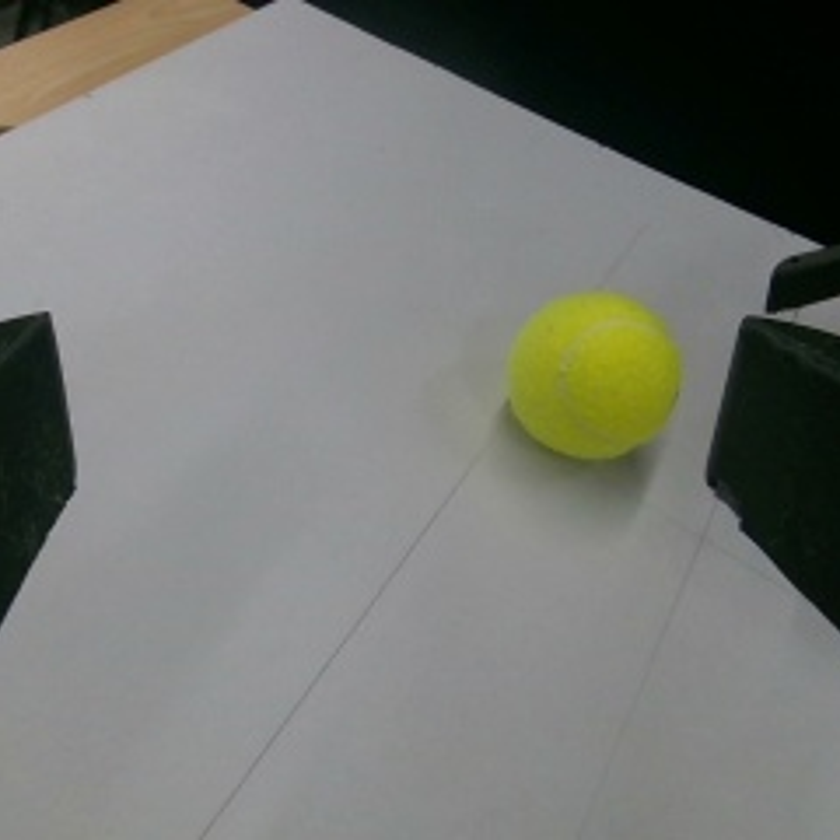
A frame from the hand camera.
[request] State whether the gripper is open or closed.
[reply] The gripper is open.
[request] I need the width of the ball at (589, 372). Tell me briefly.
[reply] About 2.5 in.
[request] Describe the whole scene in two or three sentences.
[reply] A yellow-green tennis ball rests on a light grey surface marked with a few thin lines. Dark gripper fingers show at the left and right edges of the view. Beyond the surface, there is a dark area at the upper right and a strip of light wood at the upper left.
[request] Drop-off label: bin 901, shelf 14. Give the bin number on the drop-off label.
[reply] The bin number is 901.
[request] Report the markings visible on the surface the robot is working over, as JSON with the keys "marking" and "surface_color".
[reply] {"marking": "thin dark lines", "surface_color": "light grey"}
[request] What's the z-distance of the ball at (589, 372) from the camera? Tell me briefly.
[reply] The camera is 10.9 in from the ball at (589, 372).
